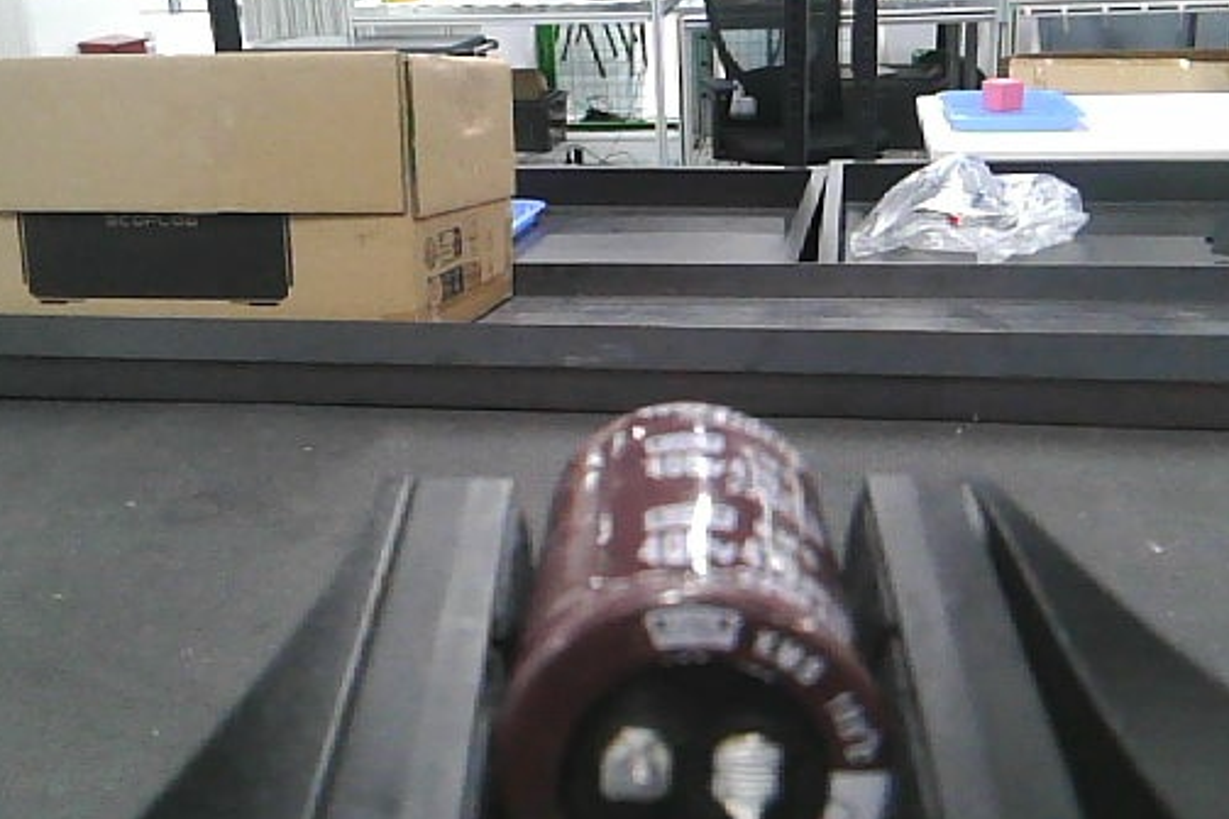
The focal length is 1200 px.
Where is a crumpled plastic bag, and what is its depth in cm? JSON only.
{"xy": [968, 209], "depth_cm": 145.5}
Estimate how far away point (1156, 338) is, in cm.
85.5
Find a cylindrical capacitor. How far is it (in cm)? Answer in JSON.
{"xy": [690, 622], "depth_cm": 8.8}
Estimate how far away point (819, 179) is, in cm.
164.9
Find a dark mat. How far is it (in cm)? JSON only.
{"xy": [150, 570], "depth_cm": 75.5}
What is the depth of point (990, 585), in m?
0.097
